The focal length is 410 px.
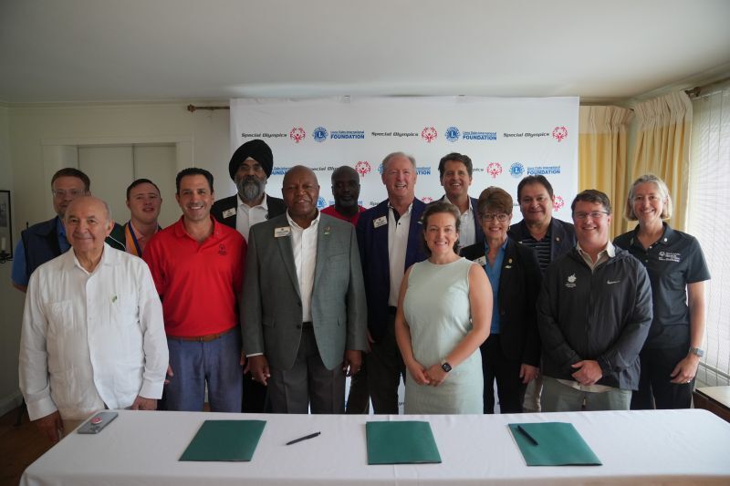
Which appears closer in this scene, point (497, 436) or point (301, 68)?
point (497, 436)

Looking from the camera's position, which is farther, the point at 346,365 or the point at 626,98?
the point at 626,98

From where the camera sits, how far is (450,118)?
3.94m

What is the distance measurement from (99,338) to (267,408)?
1248 millimetres

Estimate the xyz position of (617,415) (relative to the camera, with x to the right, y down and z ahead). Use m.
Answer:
(0.93, 0.64, 1.52)

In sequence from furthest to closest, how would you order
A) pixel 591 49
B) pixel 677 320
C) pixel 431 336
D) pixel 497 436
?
pixel 591 49, pixel 677 320, pixel 431 336, pixel 497 436

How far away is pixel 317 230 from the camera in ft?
7.39

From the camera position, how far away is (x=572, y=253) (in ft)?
6.62

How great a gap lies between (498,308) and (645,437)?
2.93ft

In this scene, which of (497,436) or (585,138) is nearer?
(497,436)

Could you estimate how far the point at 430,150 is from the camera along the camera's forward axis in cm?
397

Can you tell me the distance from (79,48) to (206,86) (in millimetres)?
1041

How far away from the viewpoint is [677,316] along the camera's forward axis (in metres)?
2.28

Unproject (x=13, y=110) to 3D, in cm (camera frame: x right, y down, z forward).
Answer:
(-358, -134, 418)

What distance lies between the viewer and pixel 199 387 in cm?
223

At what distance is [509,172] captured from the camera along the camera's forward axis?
4.00 metres

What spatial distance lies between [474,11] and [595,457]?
222cm

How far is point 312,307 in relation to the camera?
216 cm

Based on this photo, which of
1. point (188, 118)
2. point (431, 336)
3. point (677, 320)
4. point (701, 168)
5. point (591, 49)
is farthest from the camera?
point (188, 118)

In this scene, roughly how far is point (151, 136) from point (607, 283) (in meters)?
4.25

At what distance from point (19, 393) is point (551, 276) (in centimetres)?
501

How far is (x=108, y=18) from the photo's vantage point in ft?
7.77

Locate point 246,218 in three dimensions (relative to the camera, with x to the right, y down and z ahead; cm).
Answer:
(-80, -17, 280)
